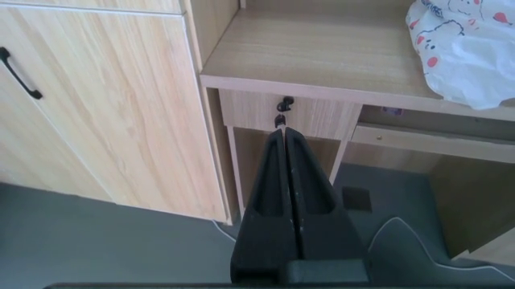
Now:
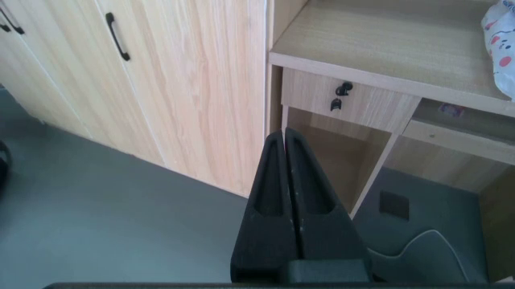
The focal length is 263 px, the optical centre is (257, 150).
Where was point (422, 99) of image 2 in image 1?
[363, 105]
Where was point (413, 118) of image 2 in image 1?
[358, 124]
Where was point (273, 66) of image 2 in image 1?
[208, 88]
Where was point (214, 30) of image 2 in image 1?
[133, 57]
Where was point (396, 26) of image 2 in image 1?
[329, 31]
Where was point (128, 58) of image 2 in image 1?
[39, 96]
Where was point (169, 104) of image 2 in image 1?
[101, 139]
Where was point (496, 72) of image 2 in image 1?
[426, 73]
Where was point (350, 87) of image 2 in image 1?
[291, 101]
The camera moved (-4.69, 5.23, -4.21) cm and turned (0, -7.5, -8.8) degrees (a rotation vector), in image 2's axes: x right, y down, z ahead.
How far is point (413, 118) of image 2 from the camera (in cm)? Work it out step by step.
In image 1: (358, 124)
Lens distortion: small
With the camera's turn undone = (358, 124) rotated by (0, 7.5, 8.8) degrees = (403, 142)
Disparity in y = 142 - 118 = 24 px
Pixels from centre = 142 - 150 = -8 px
Depth = (focal length × move down - pixels from centre × move ahead) / disparity = (263 × 5.23 - (-8) × (-4.21)) / 24 = (1375.49 - 33.68) / 24 = 1341.81 / 24 = 55.9 cm
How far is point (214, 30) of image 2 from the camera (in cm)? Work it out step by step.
In image 1: (133, 57)
Lens distortion: small
With the camera's turn undone = (133, 57) rotated by (0, 7.5, 8.8) degrees = (187, 47)
Disparity in x = 187 - 214 = -27 px
Pixels from centre = 187 - 257 = -70 px
Depth = (focal length × move right - pixels from centre × move ahead) / disparity = (263 × (-4.69) - (-70) × (-4.21)) / (-27) = (-1233.47 - 294.7) / (-27) = -1528.17 / (-27) = 56.6 cm
